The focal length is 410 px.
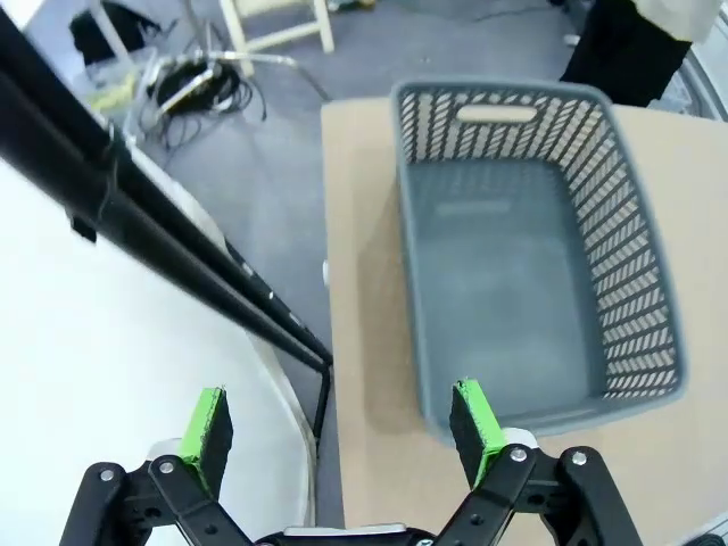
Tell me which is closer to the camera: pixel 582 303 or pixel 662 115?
pixel 582 303

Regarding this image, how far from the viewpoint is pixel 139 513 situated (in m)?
0.082

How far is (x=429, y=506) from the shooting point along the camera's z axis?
340 millimetres

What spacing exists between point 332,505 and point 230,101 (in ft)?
5.300

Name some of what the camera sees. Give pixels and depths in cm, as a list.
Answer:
- grey basket (512, 101): 36.0 cm

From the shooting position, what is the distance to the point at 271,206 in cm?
144.1

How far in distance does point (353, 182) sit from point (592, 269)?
0.279m

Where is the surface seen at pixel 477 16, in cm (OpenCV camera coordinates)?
(58.3, -132.3, 178.0)

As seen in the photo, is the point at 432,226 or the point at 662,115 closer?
the point at 432,226

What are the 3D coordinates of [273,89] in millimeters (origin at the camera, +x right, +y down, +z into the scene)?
(-388, -795, 1629)

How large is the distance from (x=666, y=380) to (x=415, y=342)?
22.3cm

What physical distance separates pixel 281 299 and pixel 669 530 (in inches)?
47.64

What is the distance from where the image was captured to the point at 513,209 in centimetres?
43.1

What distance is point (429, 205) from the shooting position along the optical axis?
1.424ft

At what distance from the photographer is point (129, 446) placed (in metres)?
0.399

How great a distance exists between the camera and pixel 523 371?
37.5 cm

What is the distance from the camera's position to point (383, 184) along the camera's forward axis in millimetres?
447

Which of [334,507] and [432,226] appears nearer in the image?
[432,226]
